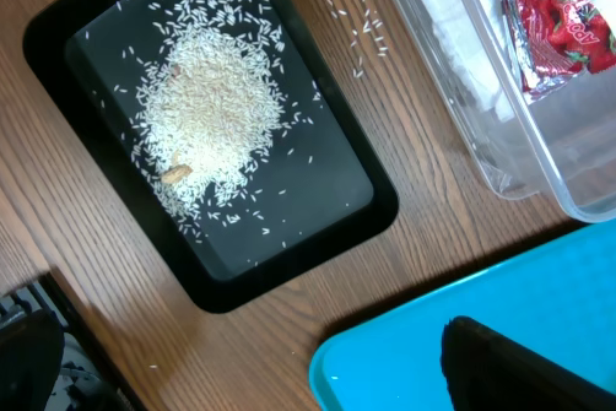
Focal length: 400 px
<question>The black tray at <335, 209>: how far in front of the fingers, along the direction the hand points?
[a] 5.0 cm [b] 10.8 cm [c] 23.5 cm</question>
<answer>c</answer>
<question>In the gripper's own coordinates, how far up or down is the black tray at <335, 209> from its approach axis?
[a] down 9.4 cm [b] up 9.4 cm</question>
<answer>a</answer>
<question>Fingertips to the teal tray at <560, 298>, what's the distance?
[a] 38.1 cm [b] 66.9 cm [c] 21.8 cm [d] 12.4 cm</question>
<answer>a</answer>
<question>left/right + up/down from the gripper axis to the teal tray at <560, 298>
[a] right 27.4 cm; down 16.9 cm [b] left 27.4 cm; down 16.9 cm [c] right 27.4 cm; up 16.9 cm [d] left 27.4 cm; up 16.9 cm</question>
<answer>a</answer>
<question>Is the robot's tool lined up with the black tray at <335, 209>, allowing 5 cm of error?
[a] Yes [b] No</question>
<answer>b</answer>
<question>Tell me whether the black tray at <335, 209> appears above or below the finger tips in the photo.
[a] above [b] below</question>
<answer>a</answer>
